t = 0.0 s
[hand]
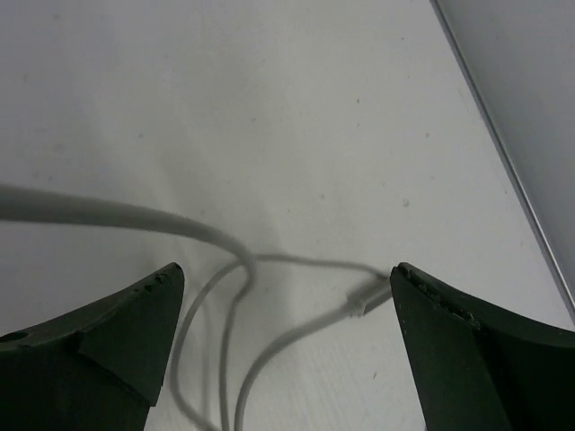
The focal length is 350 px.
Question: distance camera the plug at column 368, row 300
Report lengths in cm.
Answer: 25.9 cm

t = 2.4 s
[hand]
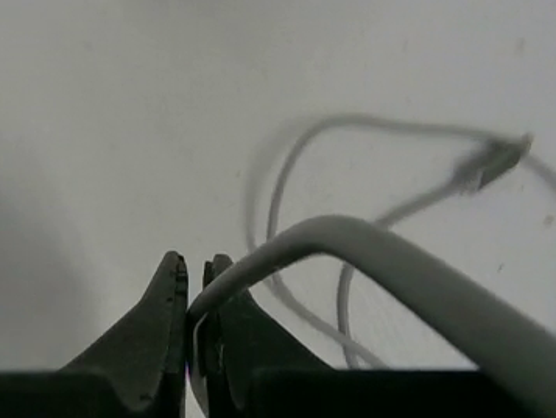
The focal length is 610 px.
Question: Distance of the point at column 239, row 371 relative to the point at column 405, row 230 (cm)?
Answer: 25.6 cm

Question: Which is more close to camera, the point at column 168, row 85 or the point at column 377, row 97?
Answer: the point at column 168, row 85

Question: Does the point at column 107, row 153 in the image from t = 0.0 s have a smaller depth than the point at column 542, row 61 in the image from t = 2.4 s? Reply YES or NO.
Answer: YES

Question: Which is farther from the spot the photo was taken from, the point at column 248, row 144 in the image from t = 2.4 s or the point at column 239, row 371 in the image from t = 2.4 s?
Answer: the point at column 248, row 144 in the image from t = 2.4 s

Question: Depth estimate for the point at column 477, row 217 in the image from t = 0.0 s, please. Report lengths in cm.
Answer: 33.7 cm

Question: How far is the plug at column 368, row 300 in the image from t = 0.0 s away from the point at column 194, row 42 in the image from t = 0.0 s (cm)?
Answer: 22.4 cm

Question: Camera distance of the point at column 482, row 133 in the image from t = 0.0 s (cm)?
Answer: 37.4 cm

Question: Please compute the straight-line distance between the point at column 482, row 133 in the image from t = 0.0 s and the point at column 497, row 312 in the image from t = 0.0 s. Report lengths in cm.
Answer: 34.2 cm

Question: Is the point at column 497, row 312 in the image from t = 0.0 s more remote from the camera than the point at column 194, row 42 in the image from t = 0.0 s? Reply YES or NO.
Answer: NO

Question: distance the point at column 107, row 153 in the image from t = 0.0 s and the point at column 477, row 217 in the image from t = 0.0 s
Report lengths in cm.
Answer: 31.8 cm

